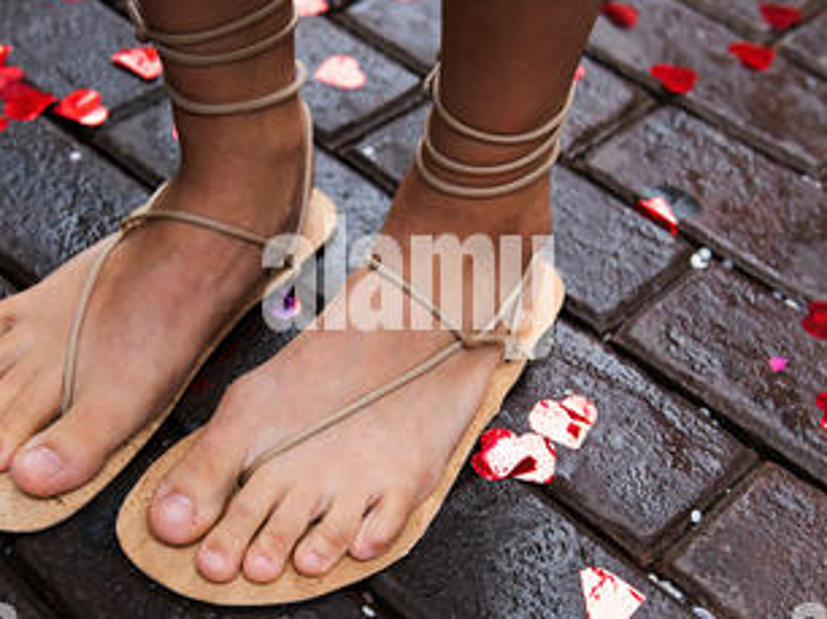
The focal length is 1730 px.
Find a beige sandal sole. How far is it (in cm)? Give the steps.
Pixel: (349, 568)
Opposite edges: (155, 579), (560, 304)
Apparent span = √((560 - 155)² + (579 - 304)²) = 490 px
Actual span ≈ 20.0 cm
Depth = focal length × actual span / apparent span = 1730 × 20.0 / 490 = 70.6 cm
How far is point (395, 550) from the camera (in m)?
0.721
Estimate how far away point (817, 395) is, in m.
0.804
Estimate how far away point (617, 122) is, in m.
0.944
